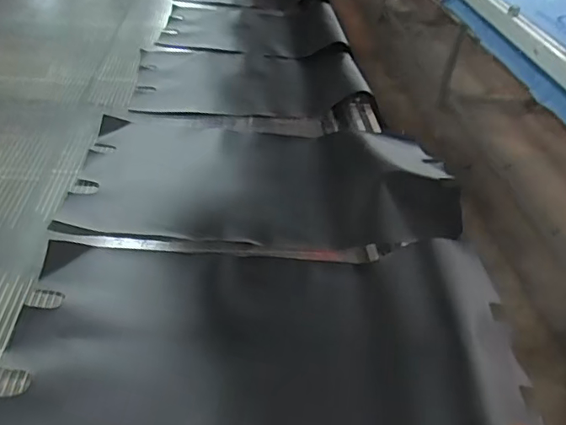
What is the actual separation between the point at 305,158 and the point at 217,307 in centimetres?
36.4

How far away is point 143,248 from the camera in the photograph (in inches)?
31.41

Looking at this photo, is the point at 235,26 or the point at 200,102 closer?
the point at 200,102

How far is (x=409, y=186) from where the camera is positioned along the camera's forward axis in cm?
89.8

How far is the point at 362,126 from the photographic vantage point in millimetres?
1123

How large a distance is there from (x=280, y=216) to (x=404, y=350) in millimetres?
306

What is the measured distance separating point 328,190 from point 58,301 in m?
0.47

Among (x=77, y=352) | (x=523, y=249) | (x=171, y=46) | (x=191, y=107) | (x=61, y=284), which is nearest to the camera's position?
(x=77, y=352)

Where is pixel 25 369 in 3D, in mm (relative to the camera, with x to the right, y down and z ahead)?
(-313, 191, 623)

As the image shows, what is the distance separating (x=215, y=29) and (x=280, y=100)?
0.46m

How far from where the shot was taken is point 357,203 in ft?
2.90

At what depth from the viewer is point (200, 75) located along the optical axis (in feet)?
4.18

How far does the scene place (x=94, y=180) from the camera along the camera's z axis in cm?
90.4

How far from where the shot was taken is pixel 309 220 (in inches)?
34.63

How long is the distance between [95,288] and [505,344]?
22.31 inches

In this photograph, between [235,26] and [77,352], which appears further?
[235,26]

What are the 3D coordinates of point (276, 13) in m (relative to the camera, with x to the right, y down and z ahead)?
(-0.021, -0.656, 1.668)

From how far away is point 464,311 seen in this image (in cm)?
73.9

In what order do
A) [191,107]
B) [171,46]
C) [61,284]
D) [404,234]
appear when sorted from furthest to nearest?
[171,46] → [191,107] → [404,234] → [61,284]

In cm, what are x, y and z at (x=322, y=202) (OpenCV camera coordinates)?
(6.8, -1.7, 89.1)

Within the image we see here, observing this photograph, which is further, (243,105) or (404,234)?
(243,105)

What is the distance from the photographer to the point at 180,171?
936 mm

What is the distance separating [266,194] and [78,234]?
322 millimetres
